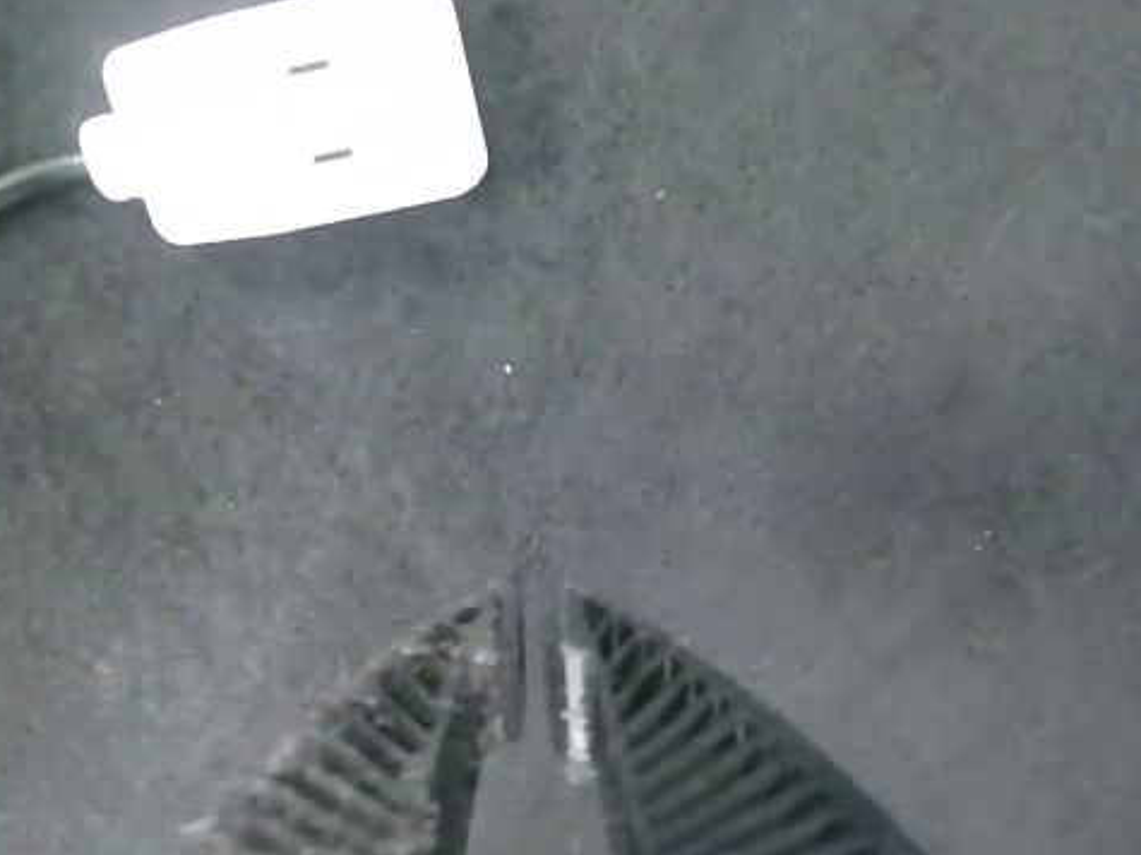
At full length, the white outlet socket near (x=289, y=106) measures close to 58 mm.
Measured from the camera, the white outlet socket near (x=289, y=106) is 155 mm away.
